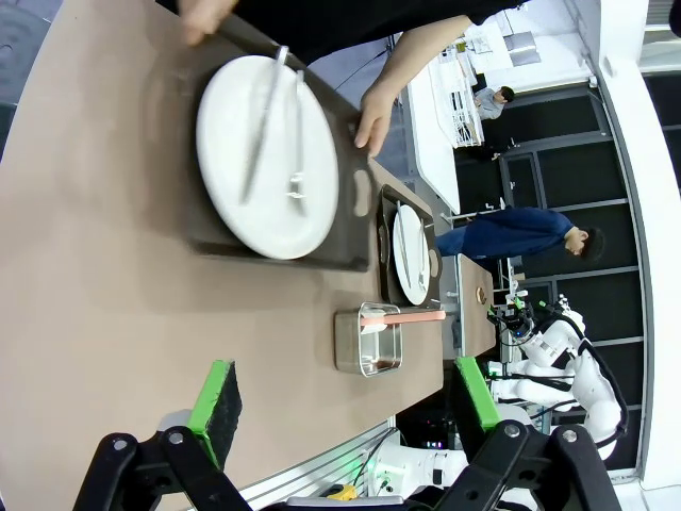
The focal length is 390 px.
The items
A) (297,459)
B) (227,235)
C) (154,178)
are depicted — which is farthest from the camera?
(297,459)

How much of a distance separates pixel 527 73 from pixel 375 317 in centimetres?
432.1

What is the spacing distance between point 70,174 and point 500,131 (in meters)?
4.441

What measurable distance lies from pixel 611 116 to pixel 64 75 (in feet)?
15.350

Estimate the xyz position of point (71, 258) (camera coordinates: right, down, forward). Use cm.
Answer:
(-23.7, -0.3, 28.5)

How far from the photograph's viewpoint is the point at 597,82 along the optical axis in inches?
132.08

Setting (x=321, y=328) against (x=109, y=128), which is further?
(x=321, y=328)

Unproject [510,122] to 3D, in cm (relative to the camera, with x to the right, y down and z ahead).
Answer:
(194.7, -157.8, 391.7)

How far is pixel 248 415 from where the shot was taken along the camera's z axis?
1.485 feet

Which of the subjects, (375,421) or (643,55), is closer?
(375,421)

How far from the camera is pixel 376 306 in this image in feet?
2.260

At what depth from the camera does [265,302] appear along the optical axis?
51.1 centimetres

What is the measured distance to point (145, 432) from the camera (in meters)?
0.324

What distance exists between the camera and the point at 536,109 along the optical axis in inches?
148.32

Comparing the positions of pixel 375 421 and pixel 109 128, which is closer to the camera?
pixel 109 128

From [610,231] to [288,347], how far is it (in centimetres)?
412.2

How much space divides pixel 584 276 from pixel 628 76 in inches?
92.05

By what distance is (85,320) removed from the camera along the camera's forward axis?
0.291m

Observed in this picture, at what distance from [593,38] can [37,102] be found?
4.691m

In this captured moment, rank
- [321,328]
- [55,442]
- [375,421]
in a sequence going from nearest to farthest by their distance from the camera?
1. [55,442]
2. [321,328]
3. [375,421]

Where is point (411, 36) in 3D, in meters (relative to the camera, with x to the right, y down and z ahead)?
(0.150, -0.470, 0.705)

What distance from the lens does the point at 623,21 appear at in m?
2.518

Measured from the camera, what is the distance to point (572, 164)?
358.9 centimetres
